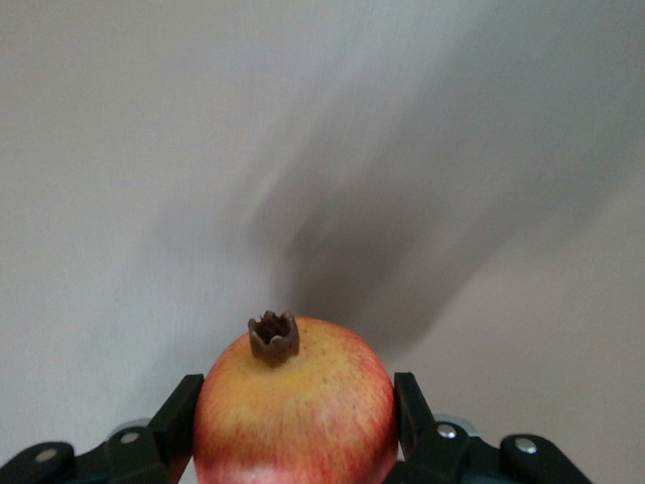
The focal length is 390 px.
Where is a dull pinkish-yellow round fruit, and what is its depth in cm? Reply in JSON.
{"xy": [296, 408], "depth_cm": 11.2}
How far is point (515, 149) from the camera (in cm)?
18.0
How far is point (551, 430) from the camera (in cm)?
22.2
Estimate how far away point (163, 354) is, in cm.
21.6
